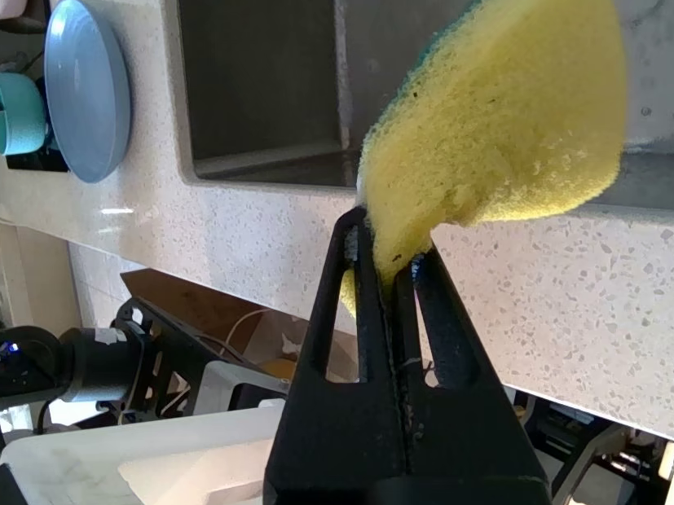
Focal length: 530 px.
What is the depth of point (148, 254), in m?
0.587
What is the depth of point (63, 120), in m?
0.641
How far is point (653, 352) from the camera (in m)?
0.233
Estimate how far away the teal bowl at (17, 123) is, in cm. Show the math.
Physical size ≈ 10.5 cm
Endpoints: (8, 73), (23, 153)
Size in pixels = √((23 - 8)² + (153 - 73)²) = 81 px
Distance = focal length × physical size / size in pixels = 530 × 10.5 / 81 = 68.7 cm
